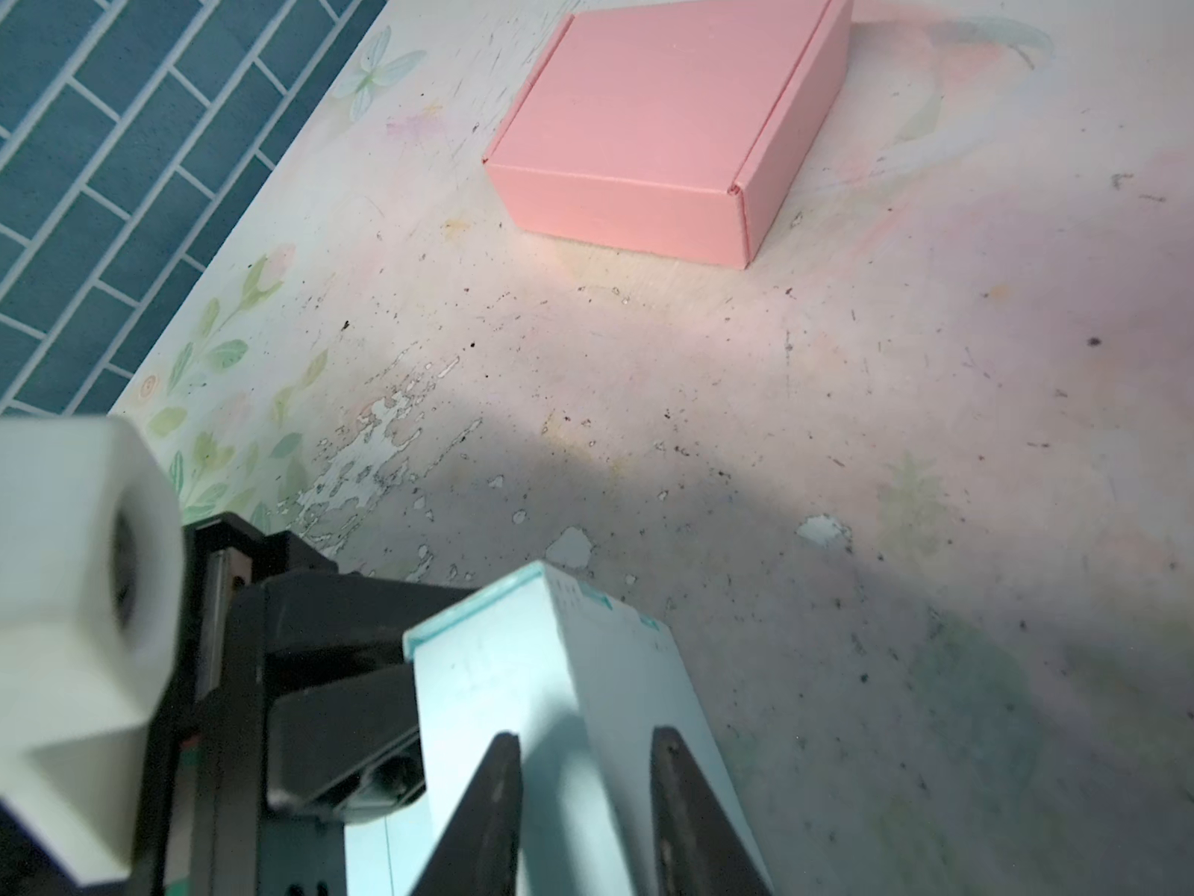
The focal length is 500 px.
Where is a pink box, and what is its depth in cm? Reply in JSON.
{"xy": [663, 122], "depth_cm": 23.0}
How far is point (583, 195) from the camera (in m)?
0.25
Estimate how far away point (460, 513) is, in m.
0.26
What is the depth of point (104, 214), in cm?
45.7
